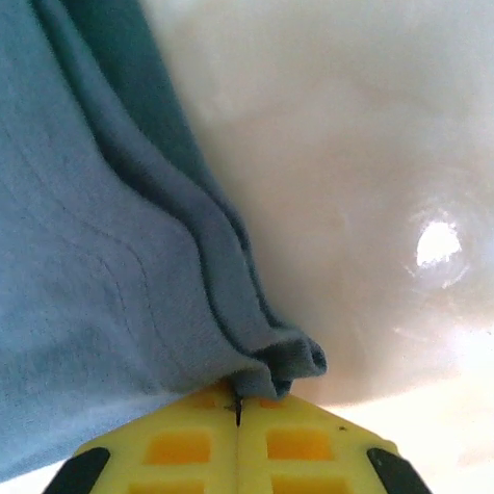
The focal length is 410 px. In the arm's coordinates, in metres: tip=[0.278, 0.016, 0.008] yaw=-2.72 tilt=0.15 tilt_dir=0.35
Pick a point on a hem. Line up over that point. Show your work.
Hem: pixel (279, 360)
Spot straight below the gripper: (240, 403)
Error right in the image ≈ 0.008 m
Error up in the image ≈ 0.015 m
Image right, in the arm's axes = (cos(yaw), sin(yaw)) = (cos(-2.72), sin(-2.72)) = (-0.912, -0.409)
Image up, in the arm's axes = (-sin(yaw), cos(yaw)) = (0.409, -0.912)
Move = error right * image right + error up * image up = 0.008 * (-0.912, -0.409) + 0.015 * (0.409, -0.912) = (-0.001, -0.017) m
New position = tip + move = (0.278, 0.016) + (-0.001, -0.017) = (0.277, -0.001) m
Distance to move = sqrt((-0.001)^2 + (-0.017)^2) = 0.017 m
Lined up before the move (within 0.02 m)? 0.017 < 0.02, so yes
